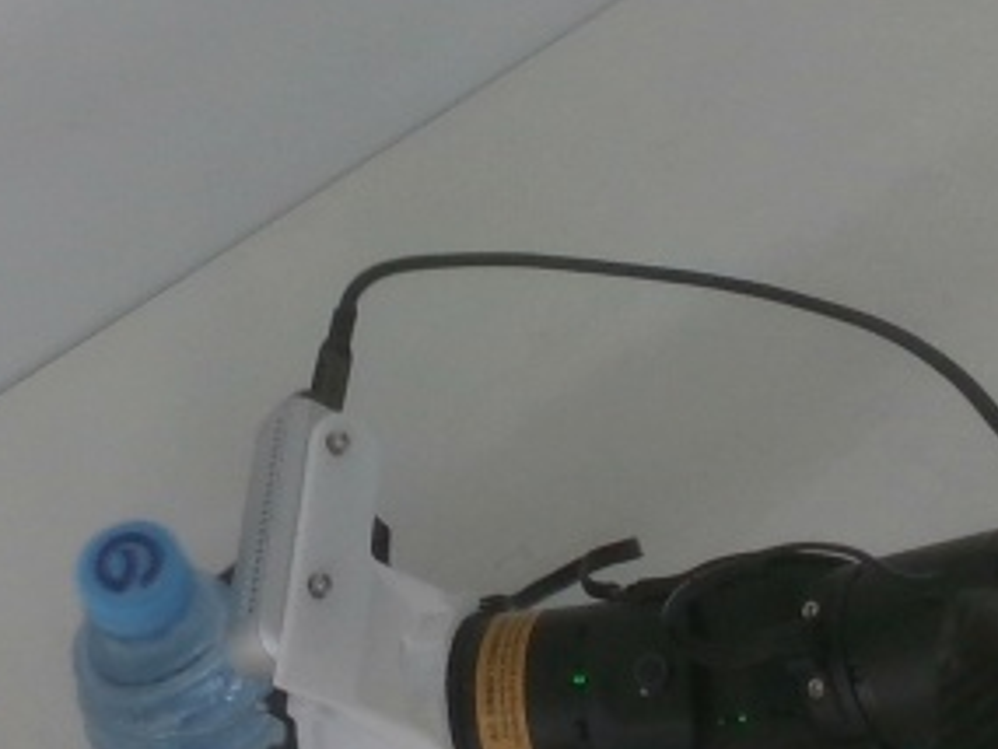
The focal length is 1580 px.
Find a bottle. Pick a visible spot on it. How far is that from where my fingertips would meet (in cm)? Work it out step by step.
Where the fingertips would meet: at (451, 732), depth ≈ 11.9 cm
Bottle: at (155, 670), depth ≈ 43.9 cm
Ahead = object depth - fingertip depth = 43.9 - 11.9 = 32.0 cm
Right of the fingertips ≈ -7.1 cm
Down from the fingertips ≈ 6.6 cm
Straight-line distance = sqrt(ahead^2 + right^2 + down^2) = sqrt(32.0^2 + (-7.1)^2 + 6.6^2) = 33.4 cm
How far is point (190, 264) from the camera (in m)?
0.750
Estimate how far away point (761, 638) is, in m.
0.411
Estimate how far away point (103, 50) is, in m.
0.639
